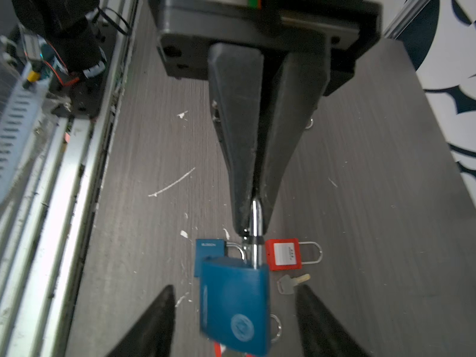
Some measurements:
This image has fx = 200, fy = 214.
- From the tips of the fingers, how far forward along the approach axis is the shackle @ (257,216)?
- 18 millimeters.
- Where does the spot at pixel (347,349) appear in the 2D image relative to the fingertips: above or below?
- Below.
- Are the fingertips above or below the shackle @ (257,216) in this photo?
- Below.
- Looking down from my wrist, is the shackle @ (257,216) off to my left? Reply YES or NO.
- NO.
